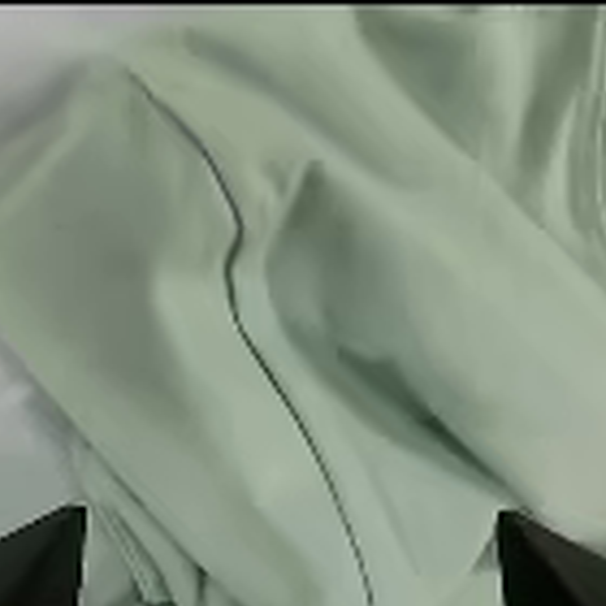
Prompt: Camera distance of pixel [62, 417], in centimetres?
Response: 24.6 centimetres.

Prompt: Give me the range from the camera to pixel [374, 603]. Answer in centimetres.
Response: 29.2 centimetres.

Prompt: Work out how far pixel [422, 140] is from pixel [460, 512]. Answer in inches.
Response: 4.3 inches.

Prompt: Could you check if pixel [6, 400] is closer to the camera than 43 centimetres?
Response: Yes.

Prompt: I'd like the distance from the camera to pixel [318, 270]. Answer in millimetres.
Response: 278 millimetres.

